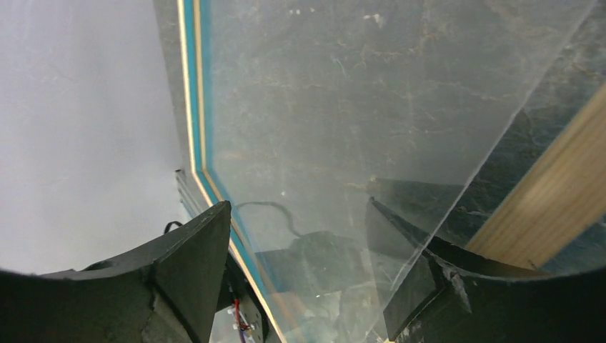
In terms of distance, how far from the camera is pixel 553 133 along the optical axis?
89 millimetres

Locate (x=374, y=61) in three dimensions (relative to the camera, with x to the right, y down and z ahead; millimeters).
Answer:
(33, -49, 137)

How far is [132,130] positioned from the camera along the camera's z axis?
0.577m

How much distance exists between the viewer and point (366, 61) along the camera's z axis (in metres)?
0.141

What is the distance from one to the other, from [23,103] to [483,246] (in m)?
0.636

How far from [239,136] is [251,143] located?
2.6cm

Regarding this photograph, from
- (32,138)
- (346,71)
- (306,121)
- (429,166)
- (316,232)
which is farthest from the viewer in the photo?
(32,138)

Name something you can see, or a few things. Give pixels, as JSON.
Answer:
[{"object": "clear pane", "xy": [357, 108]}]

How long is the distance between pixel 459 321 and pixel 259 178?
230 millimetres

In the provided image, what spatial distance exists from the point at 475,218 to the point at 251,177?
0.704 feet

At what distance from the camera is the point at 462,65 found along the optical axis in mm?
106

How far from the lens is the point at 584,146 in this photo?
0.075 meters

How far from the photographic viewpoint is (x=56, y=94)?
0.496 metres

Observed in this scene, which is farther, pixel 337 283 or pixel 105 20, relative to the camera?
pixel 105 20

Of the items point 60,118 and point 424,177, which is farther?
point 60,118

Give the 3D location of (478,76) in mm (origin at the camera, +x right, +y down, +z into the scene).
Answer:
(59, -32, 102)

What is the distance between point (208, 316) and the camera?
0.364 ft

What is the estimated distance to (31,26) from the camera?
1.482 ft
